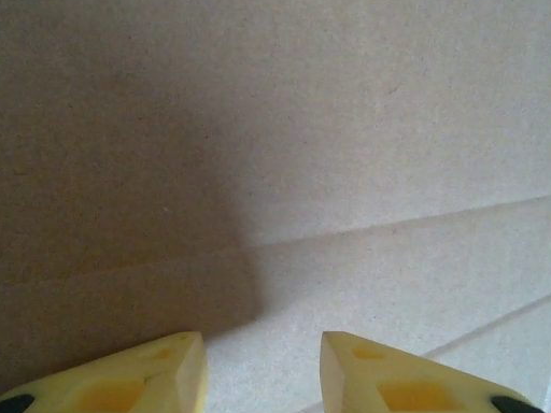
**At what distance from the camera does the point at <483, 93> appear?**
~14.6cm.

**Work out how far the point at <498, 295> is from the camera's viewpoint.**
~18.7cm.

**Is the point at <213, 250> more remote from the camera than the point at <429, 198>? Yes or no?**
No.

**What's the as-the-crow-flies distance from the point at <415, 46> to the point at <483, 93>?**
~4.1cm.

**I'd like to know the distance between the point at <429, 198> and the point at <493, 137>.**
~4.0cm.

